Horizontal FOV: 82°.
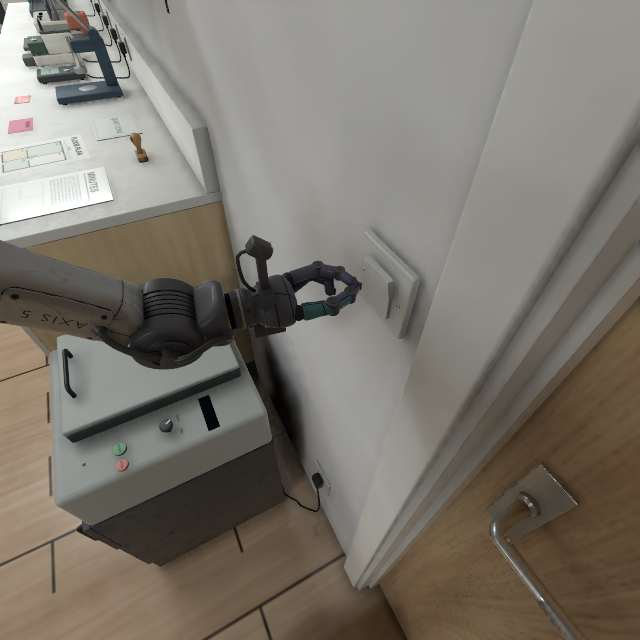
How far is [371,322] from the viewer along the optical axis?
1.500 feet

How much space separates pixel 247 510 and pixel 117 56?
228.8 cm

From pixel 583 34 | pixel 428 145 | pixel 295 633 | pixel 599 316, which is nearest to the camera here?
pixel 583 34

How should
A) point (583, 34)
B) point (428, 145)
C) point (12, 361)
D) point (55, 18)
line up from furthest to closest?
point (55, 18)
point (12, 361)
point (428, 145)
point (583, 34)

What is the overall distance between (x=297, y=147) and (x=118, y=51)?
2.23 metres

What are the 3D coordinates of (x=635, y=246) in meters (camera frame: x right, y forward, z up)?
(0.167, 0.196, 0.039)

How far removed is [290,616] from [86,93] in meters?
2.01

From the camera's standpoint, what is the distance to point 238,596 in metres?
1.15

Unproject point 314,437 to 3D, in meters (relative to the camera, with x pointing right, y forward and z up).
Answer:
(-0.015, 1.024, -0.325)

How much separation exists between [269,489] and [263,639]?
1.326 ft

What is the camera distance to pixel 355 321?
50.0 centimetres

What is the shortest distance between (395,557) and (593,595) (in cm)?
51.9

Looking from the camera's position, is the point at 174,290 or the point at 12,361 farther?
the point at 12,361

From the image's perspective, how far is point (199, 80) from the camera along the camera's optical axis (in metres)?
0.83

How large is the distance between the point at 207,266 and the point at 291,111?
79.3cm

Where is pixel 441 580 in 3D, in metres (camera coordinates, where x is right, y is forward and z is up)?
(0.225, 0.683, -0.481)

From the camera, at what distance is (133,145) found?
1.22m

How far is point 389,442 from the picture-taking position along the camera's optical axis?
478 millimetres

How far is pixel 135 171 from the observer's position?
1.10m

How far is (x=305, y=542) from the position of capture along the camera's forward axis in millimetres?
1245

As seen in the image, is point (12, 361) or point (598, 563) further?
point (12, 361)

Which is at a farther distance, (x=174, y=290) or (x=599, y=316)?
(x=174, y=290)

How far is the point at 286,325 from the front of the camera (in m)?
0.33
